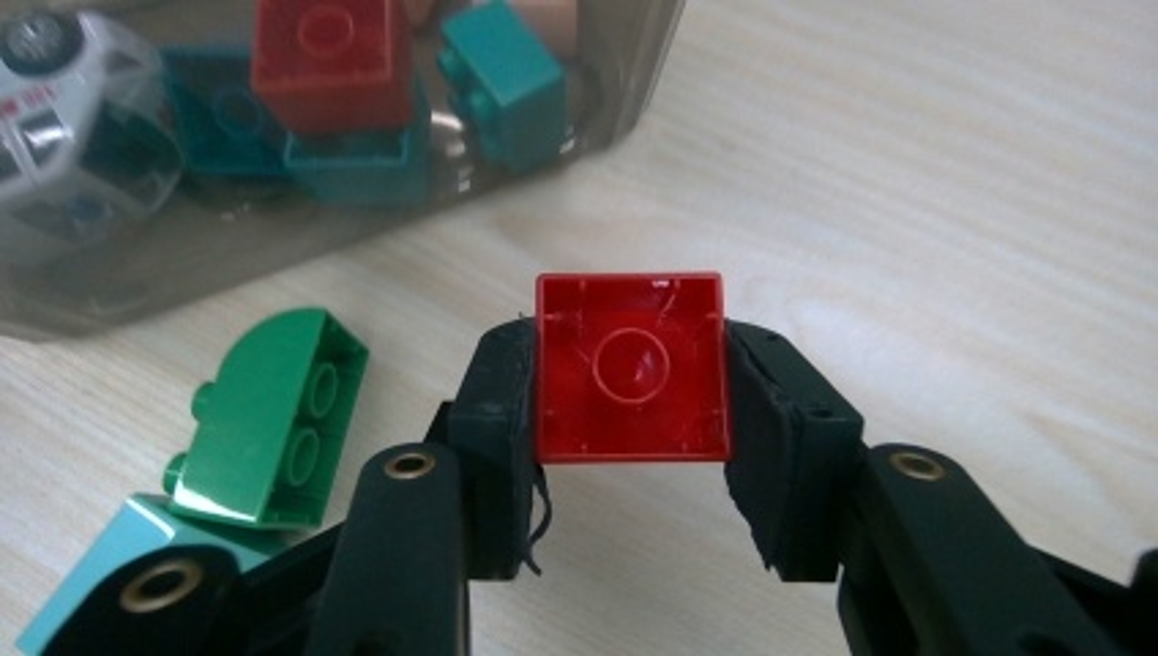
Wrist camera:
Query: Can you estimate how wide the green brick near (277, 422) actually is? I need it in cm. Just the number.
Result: 3.5
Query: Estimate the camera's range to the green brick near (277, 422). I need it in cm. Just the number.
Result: 12.4
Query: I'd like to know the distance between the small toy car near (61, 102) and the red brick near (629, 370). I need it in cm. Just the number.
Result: 14.5
